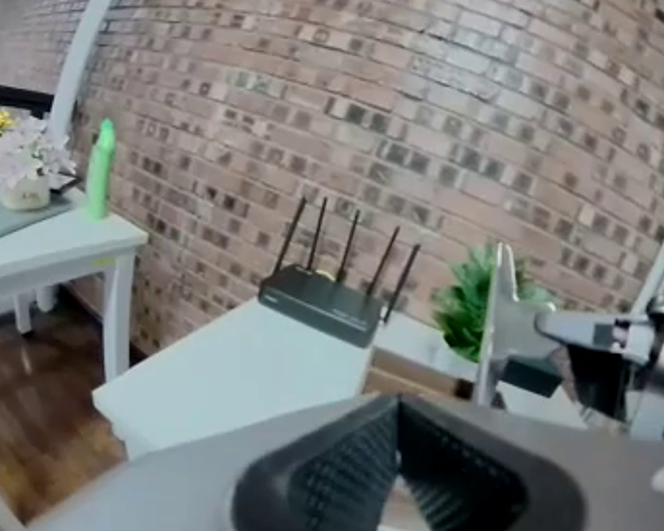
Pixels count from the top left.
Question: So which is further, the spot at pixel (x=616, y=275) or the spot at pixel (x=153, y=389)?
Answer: the spot at pixel (x=616, y=275)

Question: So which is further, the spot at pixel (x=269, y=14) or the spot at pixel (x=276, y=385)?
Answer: the spot at pixel (x=269, y=14)

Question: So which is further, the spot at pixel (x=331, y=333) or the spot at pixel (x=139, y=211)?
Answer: the spot at pixel (x=139, y=211)

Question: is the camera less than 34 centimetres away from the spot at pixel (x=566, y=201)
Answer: no

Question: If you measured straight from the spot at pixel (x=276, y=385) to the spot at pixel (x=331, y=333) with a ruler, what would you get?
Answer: approx. 18.1 centimetres

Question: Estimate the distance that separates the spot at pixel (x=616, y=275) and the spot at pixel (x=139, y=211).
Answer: approx. 153.9 centimetres

